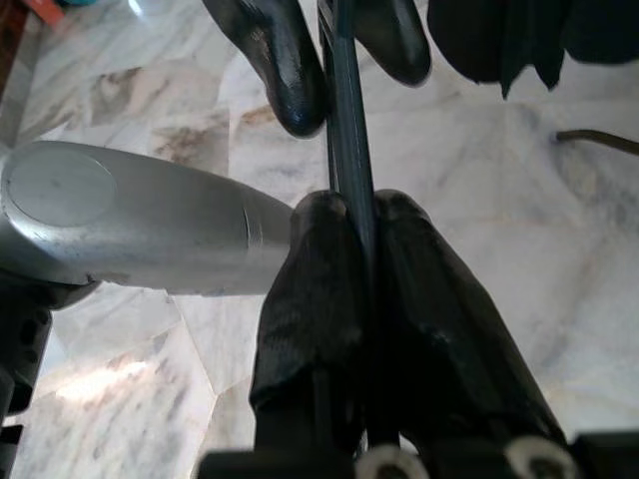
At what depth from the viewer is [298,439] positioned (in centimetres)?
6.8

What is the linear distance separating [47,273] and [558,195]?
2.879 ft

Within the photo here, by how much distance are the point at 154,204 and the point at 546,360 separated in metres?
0.70

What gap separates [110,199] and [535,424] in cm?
22.8

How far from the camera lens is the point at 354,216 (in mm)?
77

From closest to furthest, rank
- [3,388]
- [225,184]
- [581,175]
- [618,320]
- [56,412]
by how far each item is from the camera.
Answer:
[3,388]
[225,184]
[618,320]
[581,175]
[56,412]

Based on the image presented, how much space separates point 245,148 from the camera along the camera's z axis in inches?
45.15

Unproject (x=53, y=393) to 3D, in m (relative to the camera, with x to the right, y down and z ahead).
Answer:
(-0.677, 0.412, 1.018)

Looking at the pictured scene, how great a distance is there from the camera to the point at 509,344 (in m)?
0.08

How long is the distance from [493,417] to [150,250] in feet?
0.71

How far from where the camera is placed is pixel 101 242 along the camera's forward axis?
22.4 centimetres

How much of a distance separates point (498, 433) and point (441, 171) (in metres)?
0.91

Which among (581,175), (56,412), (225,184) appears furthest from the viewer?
(56,412)

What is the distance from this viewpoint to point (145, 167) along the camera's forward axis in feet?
0.81

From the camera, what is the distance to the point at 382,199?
8.1 cm

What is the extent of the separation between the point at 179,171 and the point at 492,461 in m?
0.25

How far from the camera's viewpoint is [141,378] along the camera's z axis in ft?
3.08

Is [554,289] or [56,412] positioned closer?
[554,289]

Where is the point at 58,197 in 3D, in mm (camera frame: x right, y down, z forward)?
(-141, -19, 216)

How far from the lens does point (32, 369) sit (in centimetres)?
21.6

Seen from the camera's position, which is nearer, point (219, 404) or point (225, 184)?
point (225, 184)

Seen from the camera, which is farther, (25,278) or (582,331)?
(582,331)

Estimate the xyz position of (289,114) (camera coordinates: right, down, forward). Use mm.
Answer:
(-8, -31, 105)
